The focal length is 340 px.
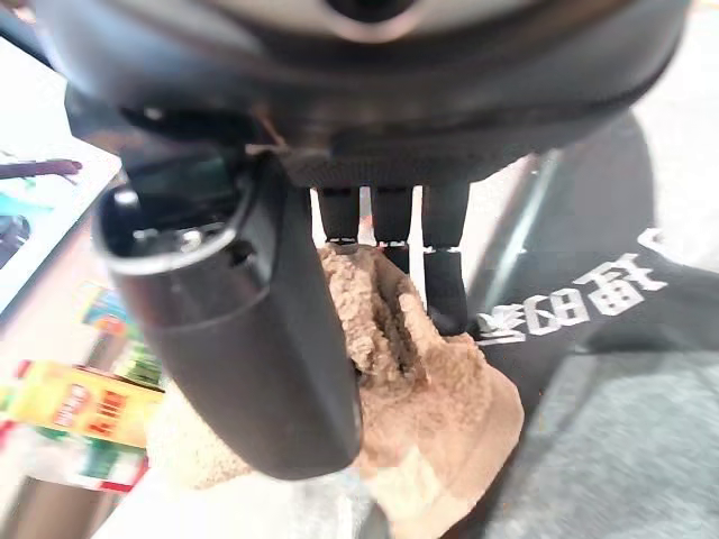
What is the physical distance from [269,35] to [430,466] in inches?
4.69

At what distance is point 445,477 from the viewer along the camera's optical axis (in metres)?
0.112

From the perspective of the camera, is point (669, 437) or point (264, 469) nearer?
point (264, 469)

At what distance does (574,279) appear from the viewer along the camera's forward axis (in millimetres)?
167

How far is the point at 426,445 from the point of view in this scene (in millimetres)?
109

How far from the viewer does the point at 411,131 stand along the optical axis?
0.054 meters

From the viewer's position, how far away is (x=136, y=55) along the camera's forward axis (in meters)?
0.044

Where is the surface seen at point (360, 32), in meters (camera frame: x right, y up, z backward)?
(0.000, 0.032, -0.043)

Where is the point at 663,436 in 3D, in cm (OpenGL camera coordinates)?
(11.3, -5.7, -12.4)

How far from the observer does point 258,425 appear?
7.2 centimetres

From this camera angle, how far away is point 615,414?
0.136 metres

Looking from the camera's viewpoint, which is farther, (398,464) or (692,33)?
(692,33)

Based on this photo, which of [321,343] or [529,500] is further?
[529,500]

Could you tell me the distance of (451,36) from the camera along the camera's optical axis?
4.4 centimetres

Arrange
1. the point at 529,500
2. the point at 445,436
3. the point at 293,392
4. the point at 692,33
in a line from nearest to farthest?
the point at 293,392 < the point at 445,436 < the point at 529,500 < the point at 692,33

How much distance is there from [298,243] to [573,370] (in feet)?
0.477

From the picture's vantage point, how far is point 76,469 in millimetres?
439

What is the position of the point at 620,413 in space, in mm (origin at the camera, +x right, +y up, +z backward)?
(105, -53, -135)

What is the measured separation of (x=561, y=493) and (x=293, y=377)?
13.4 cm

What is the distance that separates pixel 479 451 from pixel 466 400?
20mm

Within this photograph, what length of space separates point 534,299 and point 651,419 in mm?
68

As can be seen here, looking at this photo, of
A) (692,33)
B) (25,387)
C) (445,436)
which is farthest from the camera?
(25,387)
